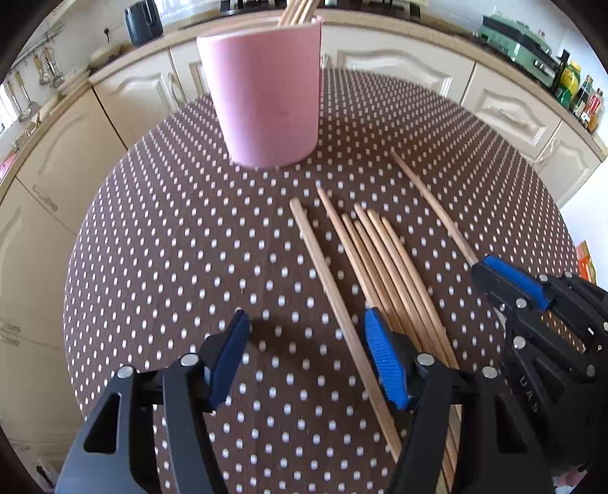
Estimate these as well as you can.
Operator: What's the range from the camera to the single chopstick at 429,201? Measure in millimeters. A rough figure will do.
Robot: 151 millimetres
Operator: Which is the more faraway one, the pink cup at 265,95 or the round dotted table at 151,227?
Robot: The round dotted table
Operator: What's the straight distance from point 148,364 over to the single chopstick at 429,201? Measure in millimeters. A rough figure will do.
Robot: 215 millimetres
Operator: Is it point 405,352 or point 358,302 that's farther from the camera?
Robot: Point 358,302
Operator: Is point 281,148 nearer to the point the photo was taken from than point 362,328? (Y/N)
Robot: N
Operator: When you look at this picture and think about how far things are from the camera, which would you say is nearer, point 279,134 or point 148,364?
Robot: Point 148,364
